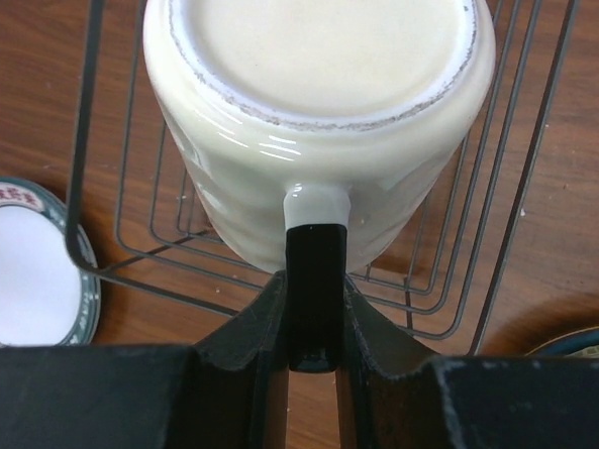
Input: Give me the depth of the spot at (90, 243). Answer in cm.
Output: 36.8
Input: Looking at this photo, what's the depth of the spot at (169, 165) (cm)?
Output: 35.7
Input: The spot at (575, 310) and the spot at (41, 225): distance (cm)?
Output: 46.0
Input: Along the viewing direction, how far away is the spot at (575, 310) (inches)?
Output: 10.8
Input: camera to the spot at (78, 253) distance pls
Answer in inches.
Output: 10.0
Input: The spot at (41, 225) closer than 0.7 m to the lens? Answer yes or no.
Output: Yes
